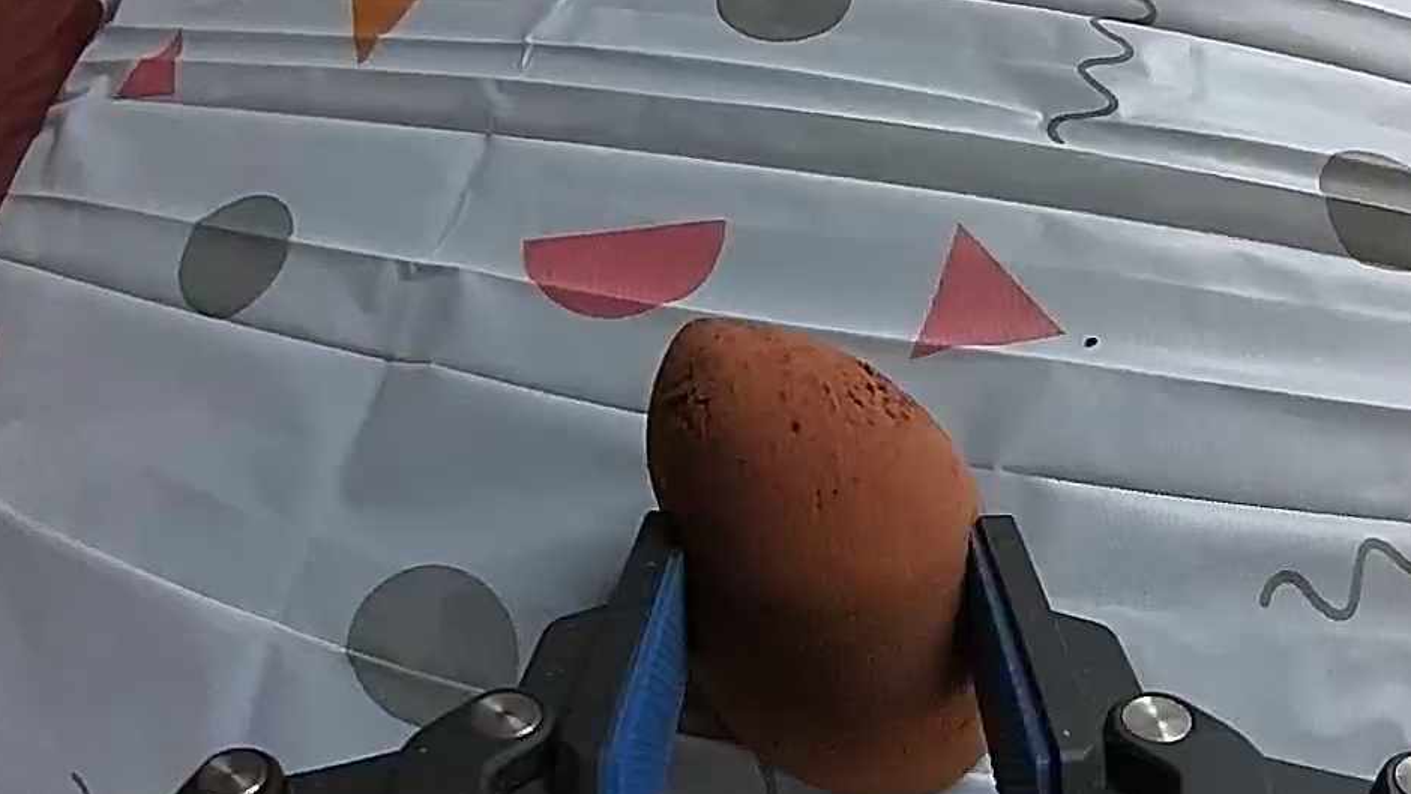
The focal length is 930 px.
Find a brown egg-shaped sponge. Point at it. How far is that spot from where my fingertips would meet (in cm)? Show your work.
Where the fingertips would meet: pixel (832, 555), depth ~ 12.9 cm
Brown egg-shaped sponge: pixel (811, 530), depth ~ 10.2 cm
Ahead = object depth - fingertip depth = 10.2 - 12.9 = -2.7 cm
Right of the fingertips ~ -0.3 cm
Down from the fingertips ~ -1.1 cm
Total distance = sqrt(ahead**2 + right**2 + down**2) = sqrt((-2.7)**2 + (-0.3)**2 + (-1.1)**2) = 2.9 cm
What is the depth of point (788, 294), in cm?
16.1
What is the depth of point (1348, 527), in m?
0.134
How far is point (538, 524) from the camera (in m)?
0.140
